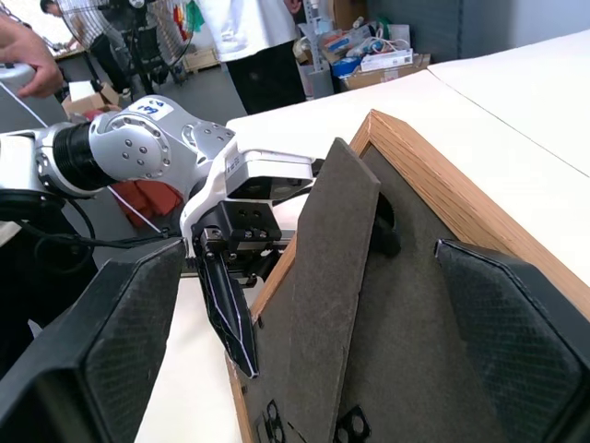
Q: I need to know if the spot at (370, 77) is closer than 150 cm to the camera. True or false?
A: true
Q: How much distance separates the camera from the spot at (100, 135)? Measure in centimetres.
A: 27.1
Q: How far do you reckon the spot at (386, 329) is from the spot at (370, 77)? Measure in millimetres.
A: 1140
